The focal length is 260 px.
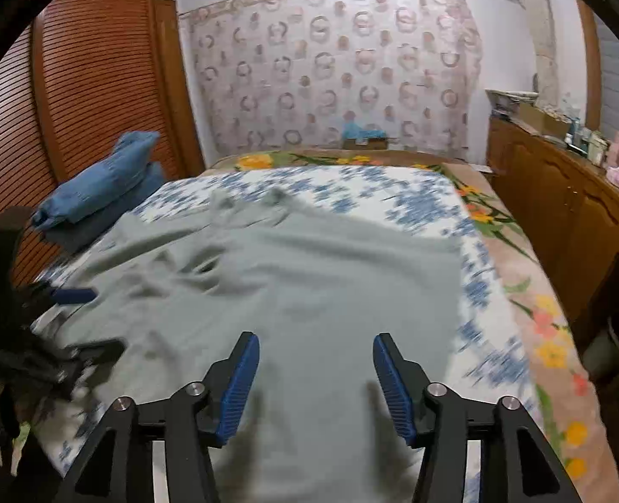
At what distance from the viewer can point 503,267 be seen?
0.59m

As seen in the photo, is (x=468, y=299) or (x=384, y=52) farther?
(x=384, y=52)

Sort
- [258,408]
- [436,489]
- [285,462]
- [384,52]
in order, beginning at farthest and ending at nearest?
[384,52] > [258,408] > [285,462] > [436,489]

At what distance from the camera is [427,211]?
0.25 meters

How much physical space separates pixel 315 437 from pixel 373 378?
4.1cm

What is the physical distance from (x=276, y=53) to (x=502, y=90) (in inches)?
68.26

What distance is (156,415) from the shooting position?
6.2 centimetres

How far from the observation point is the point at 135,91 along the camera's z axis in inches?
35.53

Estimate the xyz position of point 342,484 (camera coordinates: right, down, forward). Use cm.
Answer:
(1.3, 9.5, 8.0)

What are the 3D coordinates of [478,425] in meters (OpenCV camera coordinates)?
(0.051, 0.051, 0.057)

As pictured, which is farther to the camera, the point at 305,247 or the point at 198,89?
the point at 198,89

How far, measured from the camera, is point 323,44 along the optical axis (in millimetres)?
1588

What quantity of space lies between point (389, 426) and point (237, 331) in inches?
3.91

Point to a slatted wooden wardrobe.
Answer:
[92,87]

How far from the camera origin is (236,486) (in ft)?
0.27

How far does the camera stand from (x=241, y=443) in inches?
3.89

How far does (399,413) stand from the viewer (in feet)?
0.23

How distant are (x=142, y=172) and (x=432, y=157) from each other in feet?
4.81
